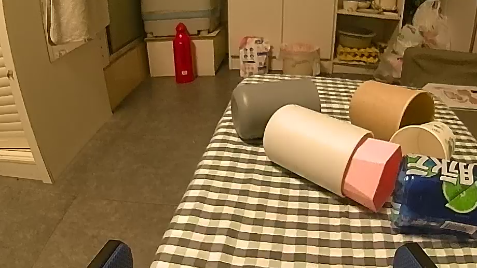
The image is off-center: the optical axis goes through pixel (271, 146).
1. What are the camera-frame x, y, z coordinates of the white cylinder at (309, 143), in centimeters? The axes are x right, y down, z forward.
[4.6, -1.0, 30.1]
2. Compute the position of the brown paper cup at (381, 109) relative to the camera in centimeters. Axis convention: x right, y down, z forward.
[14.3, -5.3, 35.7]
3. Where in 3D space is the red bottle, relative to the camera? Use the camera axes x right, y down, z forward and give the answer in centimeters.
[-48.1, -66.4, 183.3]
